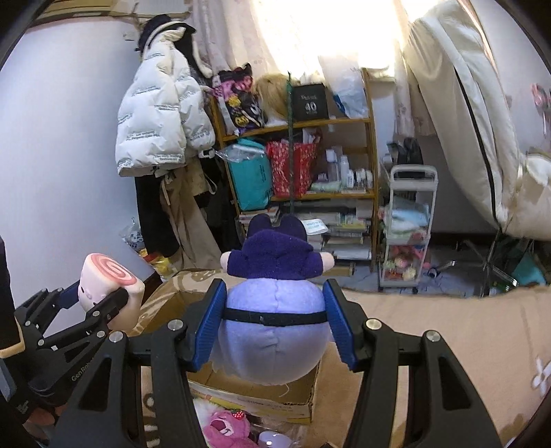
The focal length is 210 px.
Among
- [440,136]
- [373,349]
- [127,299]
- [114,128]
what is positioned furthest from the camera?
[114,128]

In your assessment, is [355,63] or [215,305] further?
[355,63]

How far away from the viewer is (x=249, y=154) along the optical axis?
34.73 inches

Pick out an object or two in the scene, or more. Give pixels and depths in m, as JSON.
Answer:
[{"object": "purple-hooded lilac plush doll", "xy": [274, 331], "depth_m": 0.090}]

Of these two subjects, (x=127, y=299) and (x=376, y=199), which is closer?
(x=127, y=299)

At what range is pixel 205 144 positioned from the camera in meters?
0.85

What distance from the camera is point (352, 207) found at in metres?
0.99

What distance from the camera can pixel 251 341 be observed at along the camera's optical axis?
0.293 feet

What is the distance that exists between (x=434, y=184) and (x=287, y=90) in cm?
68.7

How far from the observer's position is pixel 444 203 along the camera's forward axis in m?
0.96

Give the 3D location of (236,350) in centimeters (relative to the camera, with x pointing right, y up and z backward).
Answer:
(-1.9, -6.0, -9.1)

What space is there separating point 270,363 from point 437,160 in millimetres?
1238

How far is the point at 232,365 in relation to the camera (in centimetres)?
9.2

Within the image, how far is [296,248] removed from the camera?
12.3cm

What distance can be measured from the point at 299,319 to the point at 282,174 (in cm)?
87.6

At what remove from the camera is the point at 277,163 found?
0.91 meters

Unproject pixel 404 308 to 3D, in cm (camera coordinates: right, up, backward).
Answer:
(25.2, -15.4, -33.7)

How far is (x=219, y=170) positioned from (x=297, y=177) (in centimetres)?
49.7
